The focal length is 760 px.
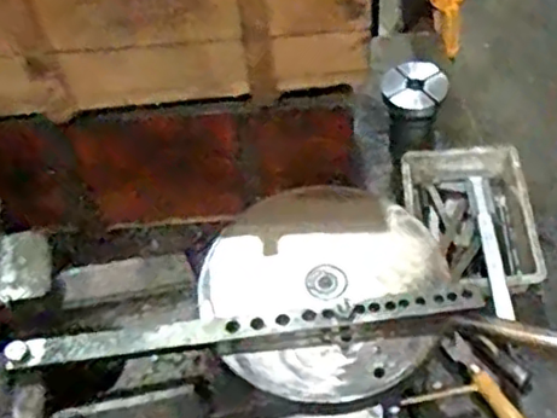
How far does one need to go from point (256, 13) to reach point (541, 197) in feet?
4.576

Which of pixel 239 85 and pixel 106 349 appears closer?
pixel 106 349

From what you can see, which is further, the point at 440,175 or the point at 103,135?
the point at 440,175

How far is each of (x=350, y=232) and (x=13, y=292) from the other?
262mm

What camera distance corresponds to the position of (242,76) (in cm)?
67.0

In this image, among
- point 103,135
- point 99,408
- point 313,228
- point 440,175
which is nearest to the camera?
point 99,408

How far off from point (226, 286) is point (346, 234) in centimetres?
10.2

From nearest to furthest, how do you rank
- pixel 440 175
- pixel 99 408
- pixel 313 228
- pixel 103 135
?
1. pixel 99 408
2. pixel 313 228
3. pixel 103 135
4. pixel 440 175

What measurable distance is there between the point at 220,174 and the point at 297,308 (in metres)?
0.231

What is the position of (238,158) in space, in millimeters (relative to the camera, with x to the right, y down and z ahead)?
(-36, -49, 753)

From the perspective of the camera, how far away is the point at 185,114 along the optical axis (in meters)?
0.713

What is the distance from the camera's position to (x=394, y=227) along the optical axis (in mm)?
618

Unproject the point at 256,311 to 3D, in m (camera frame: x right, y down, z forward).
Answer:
(-0.014, 0.075, 0.577)

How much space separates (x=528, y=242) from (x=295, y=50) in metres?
0.295

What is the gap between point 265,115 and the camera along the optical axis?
27.56 inches

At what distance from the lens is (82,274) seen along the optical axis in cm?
64.2

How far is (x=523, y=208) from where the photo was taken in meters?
0.761

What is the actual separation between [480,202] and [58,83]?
41.8 cm

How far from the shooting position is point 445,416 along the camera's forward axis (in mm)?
660

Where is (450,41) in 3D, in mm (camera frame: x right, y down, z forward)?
(238, -232, 1028)

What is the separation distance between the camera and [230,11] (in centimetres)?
61.1

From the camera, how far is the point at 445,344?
2.279 feet

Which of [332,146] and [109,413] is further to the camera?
[332,146]
